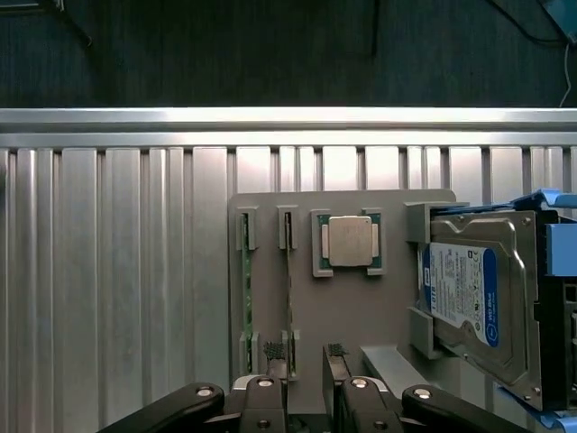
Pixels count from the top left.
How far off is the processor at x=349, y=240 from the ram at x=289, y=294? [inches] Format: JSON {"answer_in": 2.7}
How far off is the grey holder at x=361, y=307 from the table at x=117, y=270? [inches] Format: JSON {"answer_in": 8.8}
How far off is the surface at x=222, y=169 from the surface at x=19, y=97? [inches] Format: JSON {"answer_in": 46.8}
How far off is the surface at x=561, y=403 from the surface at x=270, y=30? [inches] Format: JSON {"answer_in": 49.5}
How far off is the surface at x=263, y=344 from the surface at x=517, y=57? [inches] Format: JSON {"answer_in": 55.4}
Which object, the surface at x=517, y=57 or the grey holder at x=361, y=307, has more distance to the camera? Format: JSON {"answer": "surface at x=517, y=57"}
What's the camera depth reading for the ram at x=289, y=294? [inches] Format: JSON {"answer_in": 12.0}
